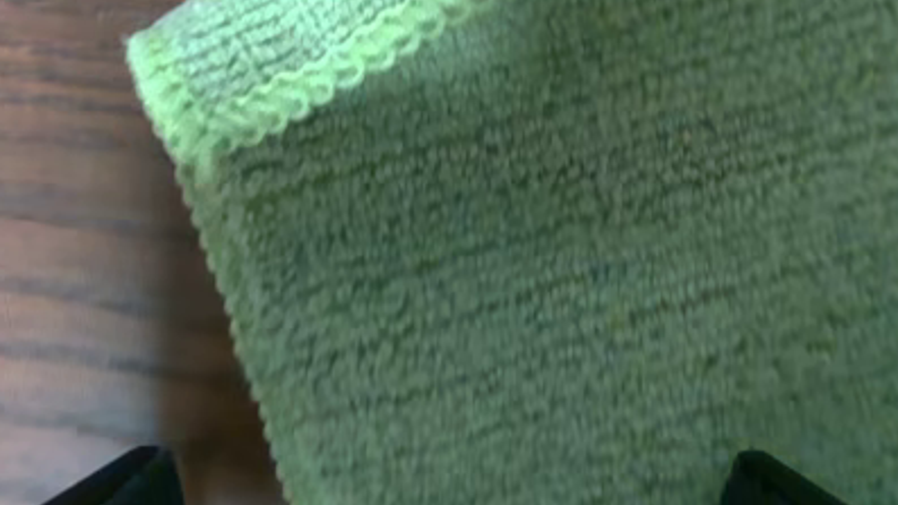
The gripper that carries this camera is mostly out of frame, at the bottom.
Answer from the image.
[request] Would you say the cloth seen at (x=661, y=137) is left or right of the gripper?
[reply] It's right for the cloth seen at (x=661, y=137).
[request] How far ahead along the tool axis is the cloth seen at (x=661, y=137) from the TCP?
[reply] About 1.4cm, forward only.
